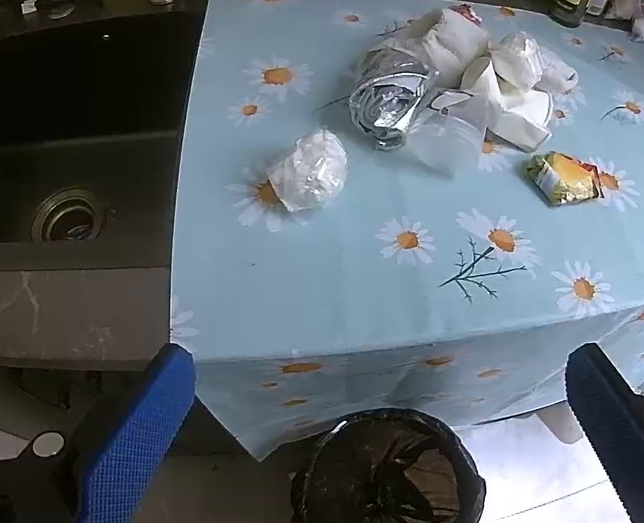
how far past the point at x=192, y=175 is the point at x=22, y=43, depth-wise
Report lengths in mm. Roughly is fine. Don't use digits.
one hundred six millimetres
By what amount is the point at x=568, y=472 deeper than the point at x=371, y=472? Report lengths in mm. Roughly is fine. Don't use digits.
three hundred sixty-three millimetres
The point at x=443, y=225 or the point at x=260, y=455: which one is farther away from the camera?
the point at x=260, y=455
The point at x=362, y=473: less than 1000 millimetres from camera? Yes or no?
yes
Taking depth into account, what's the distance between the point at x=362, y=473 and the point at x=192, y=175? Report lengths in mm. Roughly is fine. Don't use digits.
five hundred twenty-nine millimetres
